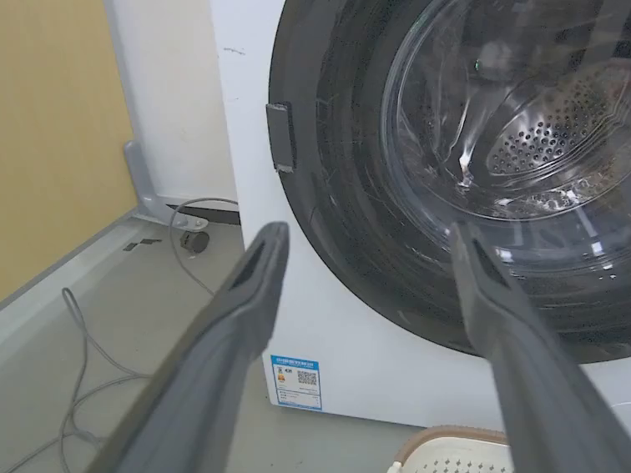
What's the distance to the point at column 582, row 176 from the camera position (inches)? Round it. Roughly 15 inches.
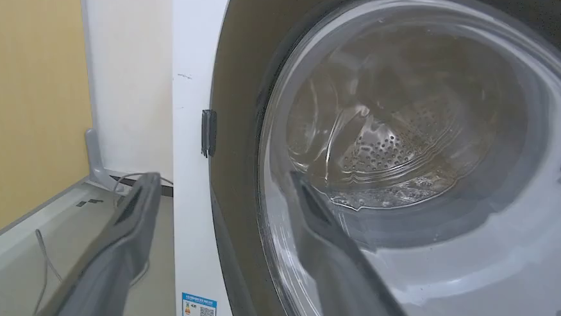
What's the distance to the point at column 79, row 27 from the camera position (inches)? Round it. Roughly 34 inches.
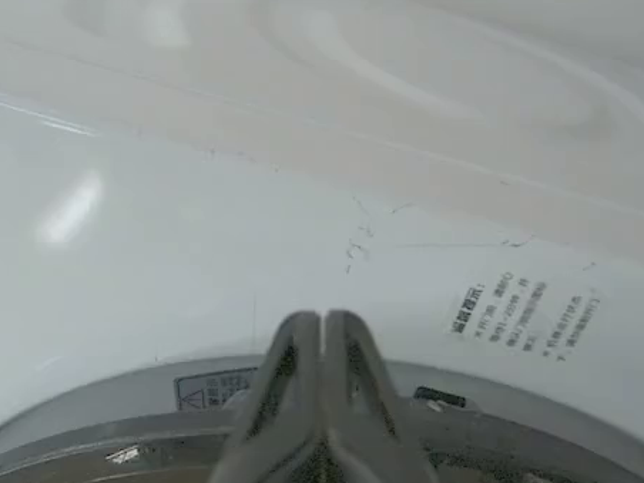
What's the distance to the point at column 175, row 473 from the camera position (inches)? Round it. Roughly 10 inches.
